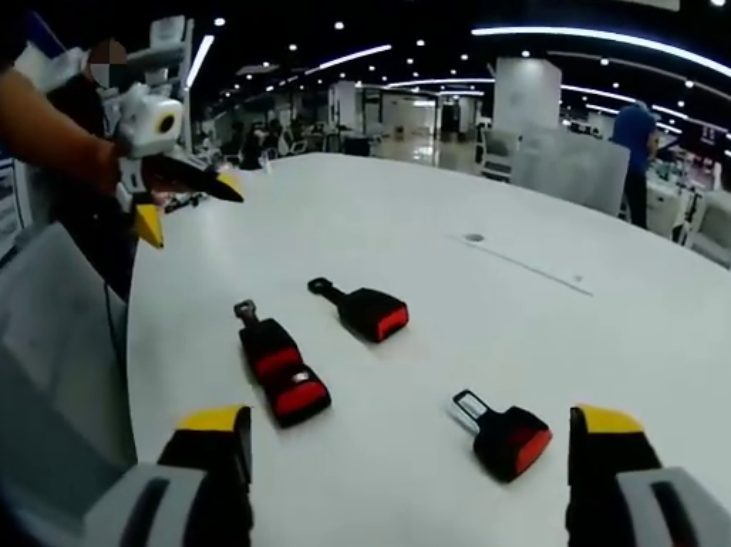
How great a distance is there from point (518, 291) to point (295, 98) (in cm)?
694.7

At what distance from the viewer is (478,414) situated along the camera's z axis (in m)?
0.21

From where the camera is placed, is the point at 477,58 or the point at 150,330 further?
the point at 477,58

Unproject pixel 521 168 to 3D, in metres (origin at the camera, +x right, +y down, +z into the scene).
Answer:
(0.602, -0.422, 1.017)

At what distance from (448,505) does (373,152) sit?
19.911ft

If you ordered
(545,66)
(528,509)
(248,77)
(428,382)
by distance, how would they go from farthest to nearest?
(248,77)
(545,66)
(428,382)
(528,509)

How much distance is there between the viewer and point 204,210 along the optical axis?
2.693ft

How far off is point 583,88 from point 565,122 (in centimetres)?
98.4

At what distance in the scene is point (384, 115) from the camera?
5714mm

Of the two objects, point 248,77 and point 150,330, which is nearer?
point 150,330

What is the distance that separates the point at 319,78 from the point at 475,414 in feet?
23.54

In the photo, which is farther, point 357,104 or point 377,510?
point 357,104

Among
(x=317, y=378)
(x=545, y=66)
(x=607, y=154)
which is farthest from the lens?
(x=545, y=66)

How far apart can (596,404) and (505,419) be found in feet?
0.39

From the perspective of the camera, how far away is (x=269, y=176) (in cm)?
120.7

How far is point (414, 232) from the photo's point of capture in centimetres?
57.7

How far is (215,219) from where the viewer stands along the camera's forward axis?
0.73m

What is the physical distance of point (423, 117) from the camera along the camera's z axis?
559.0 centimetres

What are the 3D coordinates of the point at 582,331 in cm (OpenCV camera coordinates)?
(26.4, 7.2, 29.4)

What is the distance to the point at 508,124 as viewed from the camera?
4.51 m

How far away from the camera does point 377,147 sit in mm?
5721

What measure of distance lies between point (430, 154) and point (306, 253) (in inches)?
216.06

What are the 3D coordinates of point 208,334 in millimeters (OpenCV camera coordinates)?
(-194, 73, 328)
